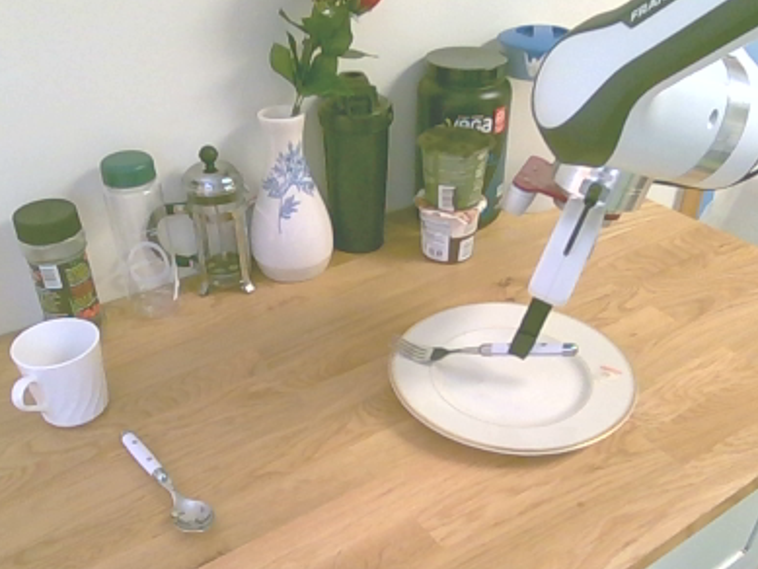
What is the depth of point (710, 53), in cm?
44.0
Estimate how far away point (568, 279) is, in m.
0.634
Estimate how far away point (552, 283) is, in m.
0.640
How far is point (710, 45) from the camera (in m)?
0.433
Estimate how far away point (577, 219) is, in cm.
60.9
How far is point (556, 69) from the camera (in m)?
0.525
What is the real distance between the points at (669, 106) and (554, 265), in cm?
16.0
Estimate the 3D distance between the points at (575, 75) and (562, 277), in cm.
17.7
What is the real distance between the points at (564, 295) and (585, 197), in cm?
8.2
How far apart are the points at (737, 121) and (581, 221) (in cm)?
12.8
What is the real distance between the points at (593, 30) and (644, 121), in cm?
6.9
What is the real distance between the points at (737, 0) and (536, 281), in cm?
27.1
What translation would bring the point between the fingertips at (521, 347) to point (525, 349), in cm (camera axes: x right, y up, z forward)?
0.2, -0.2, -1.0
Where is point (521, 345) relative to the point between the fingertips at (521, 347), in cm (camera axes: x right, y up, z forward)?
-0.2, 0.2, -1.1
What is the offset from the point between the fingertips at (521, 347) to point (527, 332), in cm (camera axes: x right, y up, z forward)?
0.1, 1.5, -2.3
